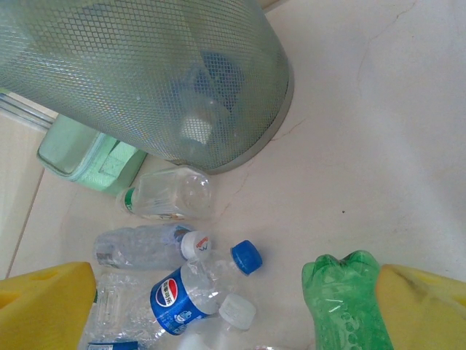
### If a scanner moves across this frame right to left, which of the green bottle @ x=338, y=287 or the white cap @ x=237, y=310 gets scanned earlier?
the green bottle

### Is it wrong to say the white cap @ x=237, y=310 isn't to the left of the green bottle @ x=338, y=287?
yes

